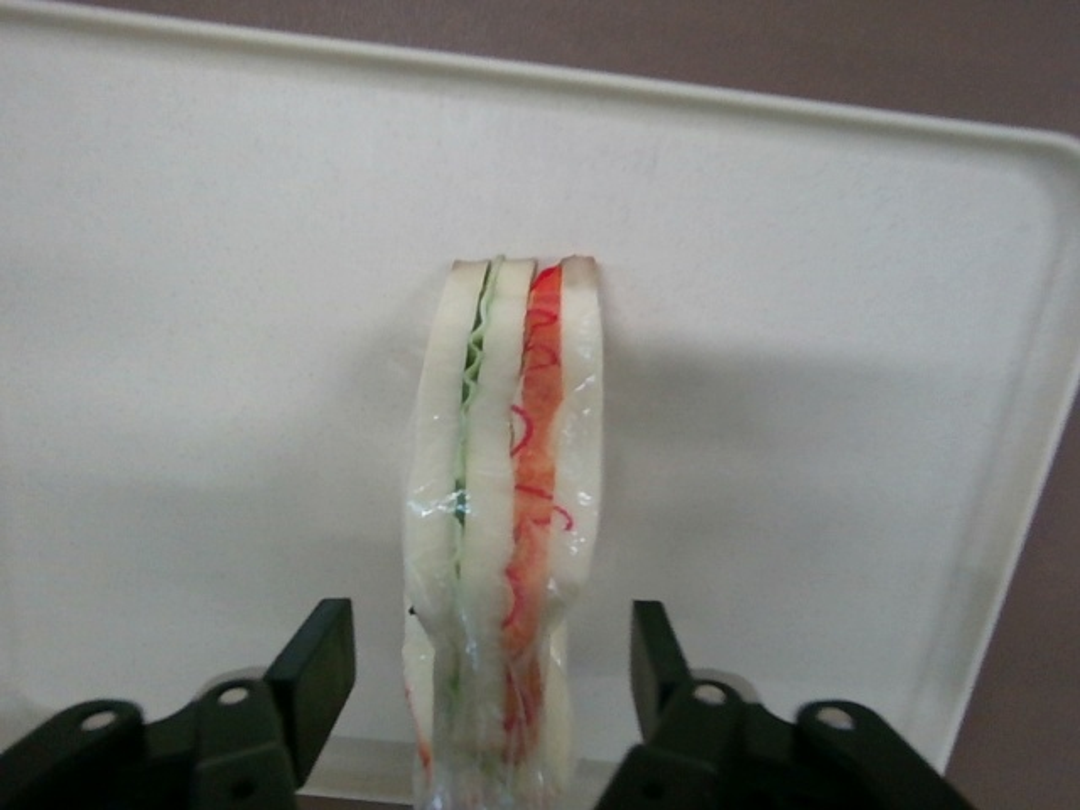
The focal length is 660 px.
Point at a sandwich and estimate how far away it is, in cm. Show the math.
Location: (505, 491)
Opposite edges: (403, 530), (595, 536)
Span in the image = √((595 - 403)² + (536 - 530)²) = 192 px
Real span ≈ 4.6 cm
Distance from the camera = focal length × real span / span in the image = 660 × 4.6 / 192 = 15.8 cm
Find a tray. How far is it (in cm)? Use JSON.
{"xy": [203, 253], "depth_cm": 21.0}
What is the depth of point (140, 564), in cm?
23.9
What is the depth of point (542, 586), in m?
0.154
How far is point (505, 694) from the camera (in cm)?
15.8
